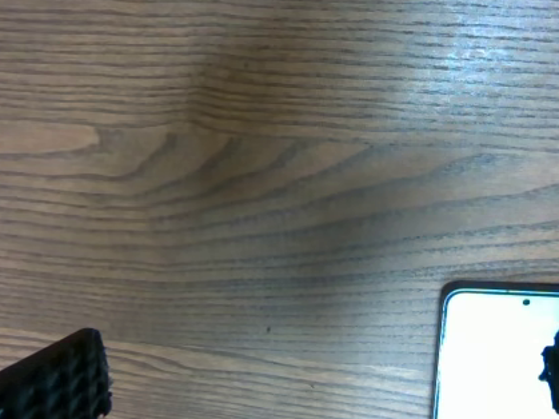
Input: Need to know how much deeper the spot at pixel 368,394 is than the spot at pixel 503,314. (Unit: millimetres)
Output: Approximately 35 mm
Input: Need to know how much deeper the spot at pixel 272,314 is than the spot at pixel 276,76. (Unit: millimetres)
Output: Approximately 39 mm
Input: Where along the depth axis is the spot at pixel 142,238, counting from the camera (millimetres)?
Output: Approximately 234 mm
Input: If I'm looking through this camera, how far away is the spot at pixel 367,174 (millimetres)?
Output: Approximately 200 mm
